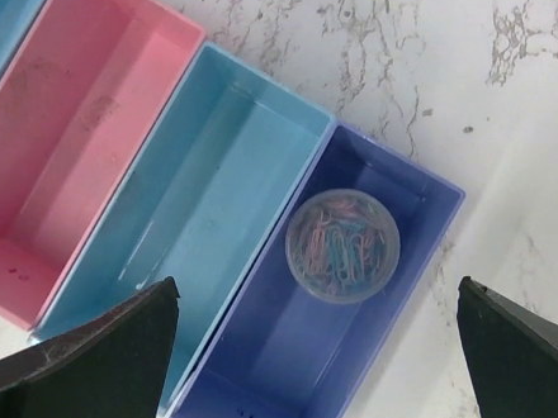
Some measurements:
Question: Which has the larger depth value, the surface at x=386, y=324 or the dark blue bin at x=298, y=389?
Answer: The dark blue bin at x=298, y=389

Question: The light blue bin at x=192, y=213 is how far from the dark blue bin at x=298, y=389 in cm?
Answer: 12.8 cm

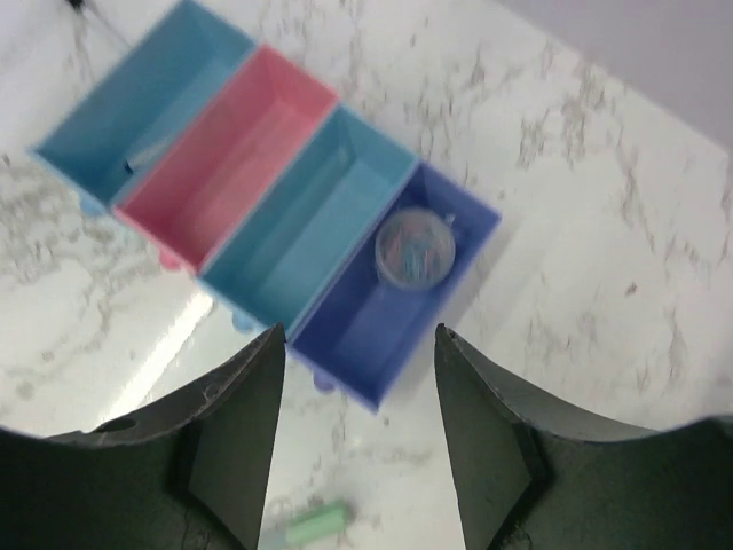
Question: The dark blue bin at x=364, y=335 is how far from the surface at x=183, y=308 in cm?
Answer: 15.1 cm

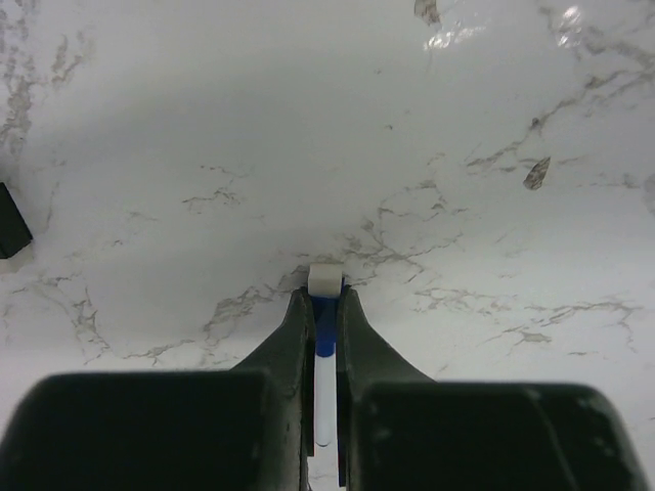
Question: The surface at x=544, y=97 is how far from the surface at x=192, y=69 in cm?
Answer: 9.6 cm

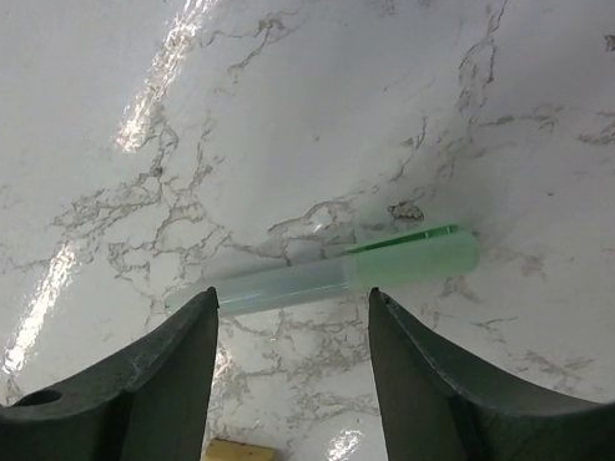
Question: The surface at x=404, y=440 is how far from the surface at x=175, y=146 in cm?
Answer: 13.3 cm

